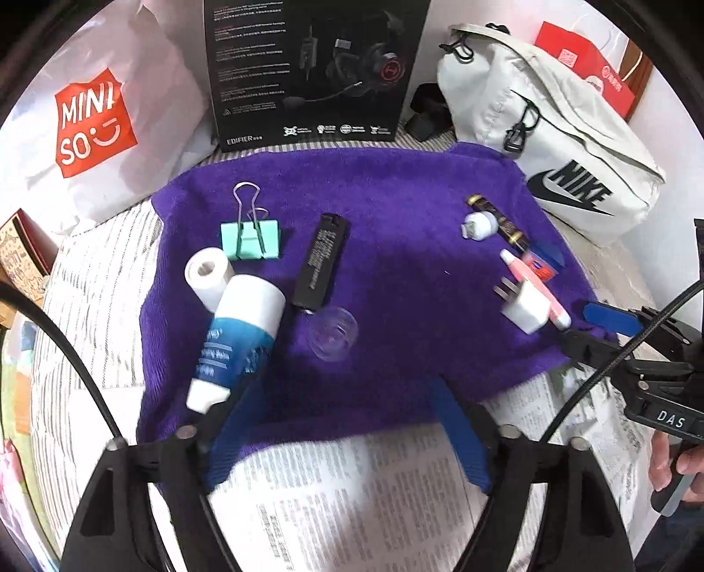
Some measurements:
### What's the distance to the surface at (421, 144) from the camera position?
29.8 cm

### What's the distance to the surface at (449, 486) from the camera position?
12.9 cm

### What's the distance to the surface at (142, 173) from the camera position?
17.4 cm

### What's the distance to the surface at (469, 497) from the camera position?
12.5 cm

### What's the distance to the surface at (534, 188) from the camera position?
24.1 cm

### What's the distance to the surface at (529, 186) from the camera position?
24.2 cm

